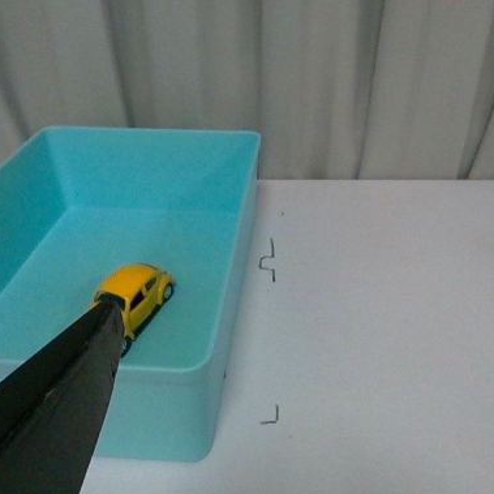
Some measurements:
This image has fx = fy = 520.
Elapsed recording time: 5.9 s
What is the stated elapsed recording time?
5.9 s

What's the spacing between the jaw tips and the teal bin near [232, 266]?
27 cm

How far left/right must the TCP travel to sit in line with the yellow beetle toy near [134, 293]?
12 cm left

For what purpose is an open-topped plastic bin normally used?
Holding or storing items

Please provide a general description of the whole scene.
A turquoise open-topped bin containing a small yellow toy car stands on a white surface marked with a few dark lines. Pale curtain-like fabric hangs in the background. A dark object, likely part of the gripper, extends into view from the lower left.

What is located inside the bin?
A yellow toy car

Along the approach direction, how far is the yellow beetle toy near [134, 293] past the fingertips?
23 cm

